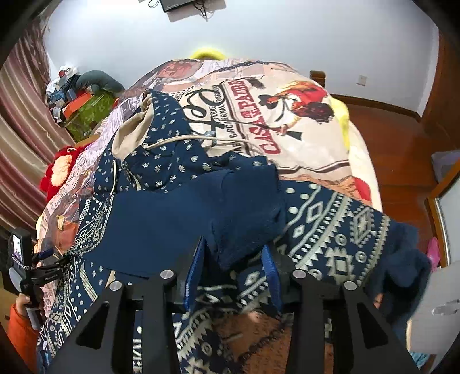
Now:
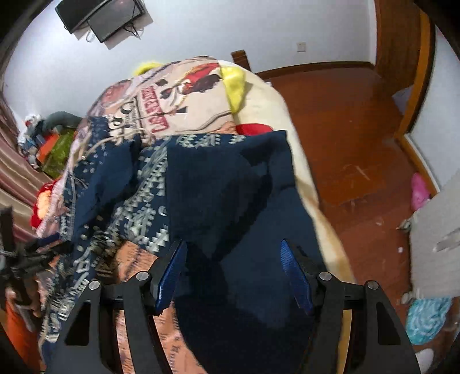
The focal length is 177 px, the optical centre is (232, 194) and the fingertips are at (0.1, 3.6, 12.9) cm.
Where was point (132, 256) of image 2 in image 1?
[264, 330]
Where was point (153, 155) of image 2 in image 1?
[304, 207]
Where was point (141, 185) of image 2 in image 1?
[295, 251]
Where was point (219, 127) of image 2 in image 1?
[343, 180]
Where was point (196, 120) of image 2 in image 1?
[316, 158]
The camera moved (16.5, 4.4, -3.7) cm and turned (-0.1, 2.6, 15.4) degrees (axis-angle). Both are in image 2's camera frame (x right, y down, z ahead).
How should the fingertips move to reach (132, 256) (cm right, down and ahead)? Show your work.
Same point in image 1: (264, 330)
Lens distortion: too large to triangulate
Depth ≈ 16.0 cm
Right of the camera ≈ -10.8 cm
Down from the camera ≈ 6.7 cm
From the fingertips = (right, down, depth) - fingertips = (-10.8, 6.7, 16.0) - (0.1, 3.6, 12.9) = (-10.9, 3.1, 3.1) cm
Between the fingers? no
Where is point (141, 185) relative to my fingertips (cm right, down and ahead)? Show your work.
Same point in image 1: (295, 251)
Lens distortion: too large to triangulate
Depth ≈ 18.2 cm
Right of the camera ≈ -10.4 cm
Down from the camera ≈ -0.9 cm
From the fingertips = (right, down, depth) - fingertips = (-10.4, -0.9, 18.2) - (0.1, 3.6, 12.9) = (-10.5, -4.5, 5.3) cm
Between the fingers? no
